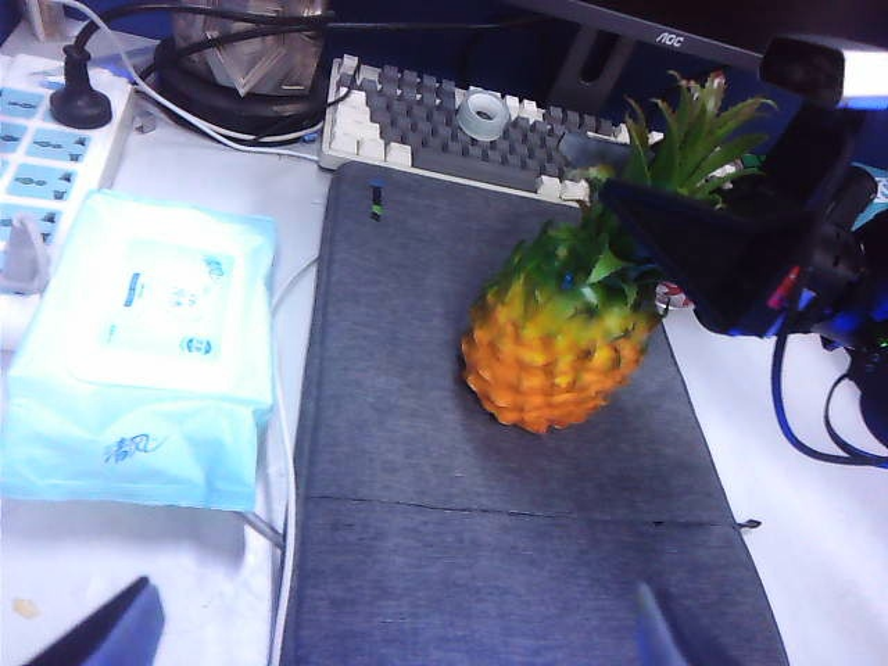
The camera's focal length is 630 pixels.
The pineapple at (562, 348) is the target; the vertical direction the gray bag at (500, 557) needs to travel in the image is up.
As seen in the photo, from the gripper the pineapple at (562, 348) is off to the right.
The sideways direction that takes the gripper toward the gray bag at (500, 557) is right.
